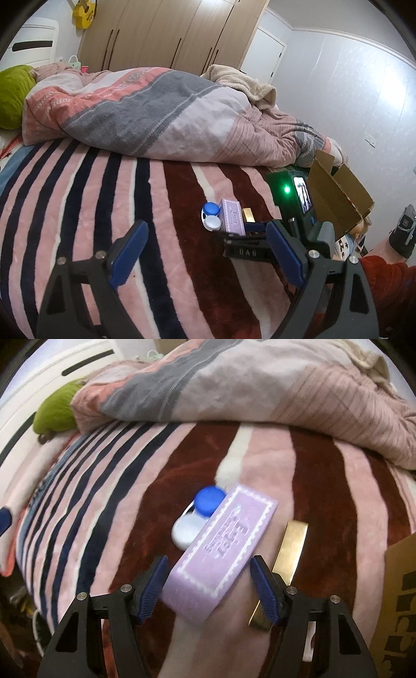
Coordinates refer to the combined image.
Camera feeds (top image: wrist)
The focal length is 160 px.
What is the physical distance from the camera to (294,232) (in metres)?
0.14

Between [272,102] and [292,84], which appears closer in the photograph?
[272,102]

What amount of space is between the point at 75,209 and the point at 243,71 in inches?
116.38

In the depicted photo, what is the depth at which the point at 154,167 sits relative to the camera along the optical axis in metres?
0.35

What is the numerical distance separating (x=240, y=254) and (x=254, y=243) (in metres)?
0.02

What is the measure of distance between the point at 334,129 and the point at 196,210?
2.20m

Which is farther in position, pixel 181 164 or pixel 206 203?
pixel 181 164

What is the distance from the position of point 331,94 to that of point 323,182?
224.8cm

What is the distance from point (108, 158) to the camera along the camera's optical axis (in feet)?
1.06

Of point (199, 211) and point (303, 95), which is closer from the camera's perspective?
point (199, 211)

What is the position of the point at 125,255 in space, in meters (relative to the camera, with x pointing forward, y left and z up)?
(0.075, 0.047, -0.045)

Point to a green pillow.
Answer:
(13, 96)

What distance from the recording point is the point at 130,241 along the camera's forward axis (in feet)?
0.28

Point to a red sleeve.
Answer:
[385, 287]

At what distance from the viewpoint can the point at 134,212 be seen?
241mm

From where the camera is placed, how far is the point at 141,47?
1.27m

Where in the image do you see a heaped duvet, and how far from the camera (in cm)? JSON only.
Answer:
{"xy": [156, 112], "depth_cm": 37.3}

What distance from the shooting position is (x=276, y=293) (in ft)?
0.64

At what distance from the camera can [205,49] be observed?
59.40 inches

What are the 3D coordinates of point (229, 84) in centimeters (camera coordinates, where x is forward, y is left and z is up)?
(67.1, -10.5, 44.2)

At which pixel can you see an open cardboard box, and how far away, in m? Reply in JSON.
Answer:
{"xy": [338, 198], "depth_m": 0.217}
